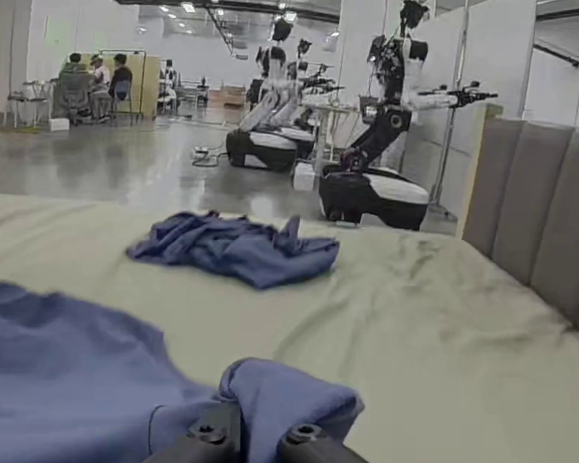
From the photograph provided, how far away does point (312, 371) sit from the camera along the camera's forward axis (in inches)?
17.63

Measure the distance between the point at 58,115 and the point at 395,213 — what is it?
19.290 ft

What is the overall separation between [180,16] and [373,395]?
810.3 cm

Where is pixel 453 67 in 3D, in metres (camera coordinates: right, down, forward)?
(1.431, -1.408, 3.189)

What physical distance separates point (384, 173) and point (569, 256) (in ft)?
7.033

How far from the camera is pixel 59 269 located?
1.899 ft

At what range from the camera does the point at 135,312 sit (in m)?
0.506

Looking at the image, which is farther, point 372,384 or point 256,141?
point 256,141

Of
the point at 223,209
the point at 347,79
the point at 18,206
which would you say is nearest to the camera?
the point at 18,206

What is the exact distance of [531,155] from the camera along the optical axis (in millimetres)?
794

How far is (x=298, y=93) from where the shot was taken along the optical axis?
12.988ft

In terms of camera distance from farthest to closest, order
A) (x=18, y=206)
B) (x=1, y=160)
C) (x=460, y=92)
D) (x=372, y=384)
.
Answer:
1. (x=1, y=160)
2. (x=460, y=92)
3. (x=18, y=206)
4. (x=372, y=384)

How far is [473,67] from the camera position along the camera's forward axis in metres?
2.883

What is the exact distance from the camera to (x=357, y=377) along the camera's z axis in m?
0.449

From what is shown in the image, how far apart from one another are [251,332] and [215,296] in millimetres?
102

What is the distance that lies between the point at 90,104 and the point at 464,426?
7.108 m

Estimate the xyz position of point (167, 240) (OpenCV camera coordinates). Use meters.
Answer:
(-0.214, 0.015, 0.693)

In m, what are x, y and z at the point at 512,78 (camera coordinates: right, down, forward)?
(1.484, -1.004, 2.332)

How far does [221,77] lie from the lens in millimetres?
7378

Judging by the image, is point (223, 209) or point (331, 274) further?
point (223, 209)

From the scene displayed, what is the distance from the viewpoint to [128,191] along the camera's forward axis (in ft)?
9.628

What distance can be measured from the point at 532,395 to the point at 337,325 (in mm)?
284

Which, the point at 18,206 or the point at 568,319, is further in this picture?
the point at 18,206
